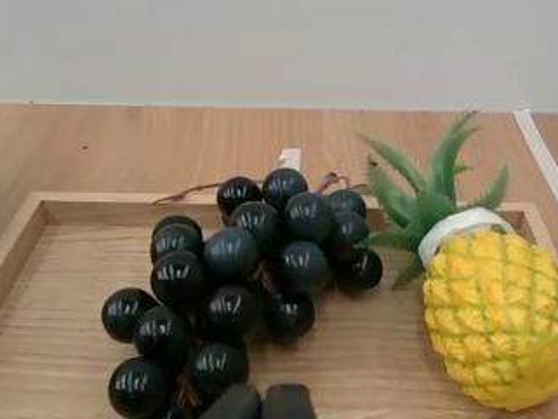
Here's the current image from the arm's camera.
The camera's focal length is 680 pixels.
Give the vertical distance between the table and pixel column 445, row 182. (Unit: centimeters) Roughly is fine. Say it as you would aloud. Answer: six centimetres
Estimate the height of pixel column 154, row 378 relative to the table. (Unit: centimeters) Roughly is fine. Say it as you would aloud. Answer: four centimetres
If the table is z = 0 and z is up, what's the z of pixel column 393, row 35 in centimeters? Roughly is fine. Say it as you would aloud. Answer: six centimetres
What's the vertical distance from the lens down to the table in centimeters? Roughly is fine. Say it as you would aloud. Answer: twenty-two centimetres
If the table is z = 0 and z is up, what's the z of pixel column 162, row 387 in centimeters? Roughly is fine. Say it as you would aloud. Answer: four centimetres
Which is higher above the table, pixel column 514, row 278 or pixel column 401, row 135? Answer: pixel column 514, row 278
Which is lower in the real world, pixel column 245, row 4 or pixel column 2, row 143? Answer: pixel column 2, row 143
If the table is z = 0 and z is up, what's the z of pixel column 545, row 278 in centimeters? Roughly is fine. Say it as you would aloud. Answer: six centimetres
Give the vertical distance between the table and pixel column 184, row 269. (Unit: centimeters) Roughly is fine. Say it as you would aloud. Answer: six centimetres
